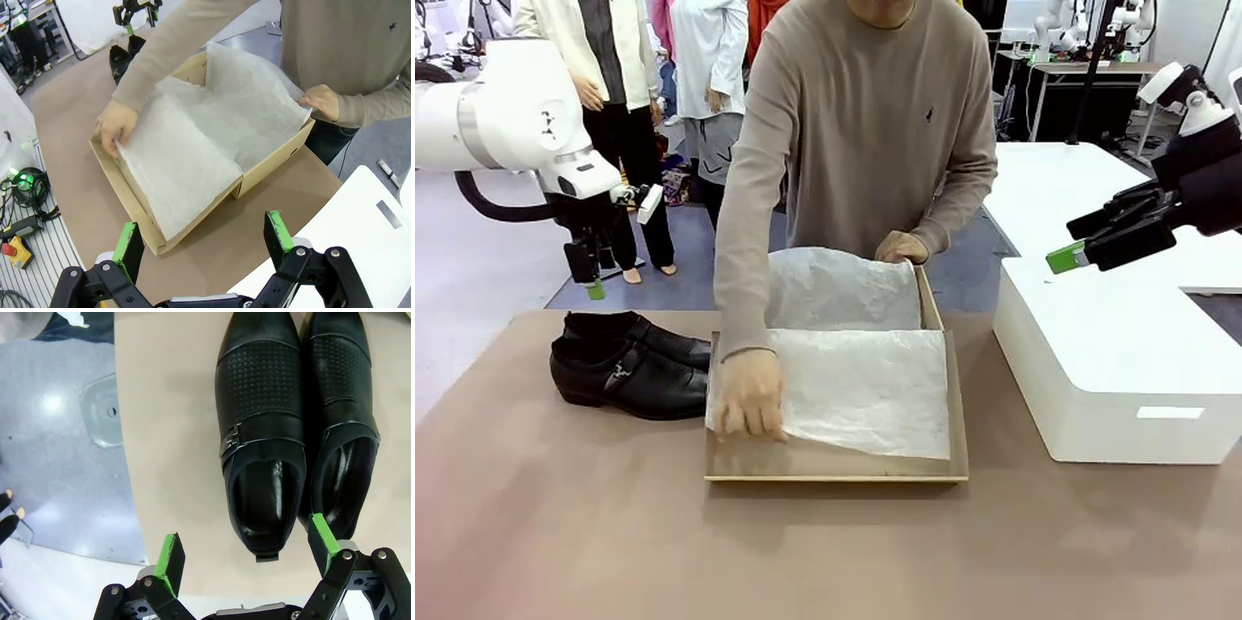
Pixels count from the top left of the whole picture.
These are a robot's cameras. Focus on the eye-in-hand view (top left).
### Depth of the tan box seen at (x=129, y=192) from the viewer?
493 millimetres

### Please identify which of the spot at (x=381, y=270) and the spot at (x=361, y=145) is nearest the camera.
the spot at (x=381, y=270)

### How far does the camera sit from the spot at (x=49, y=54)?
2444 millimetres

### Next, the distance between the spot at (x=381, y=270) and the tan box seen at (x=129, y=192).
573 millimetres

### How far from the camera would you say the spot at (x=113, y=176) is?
500 millimetres

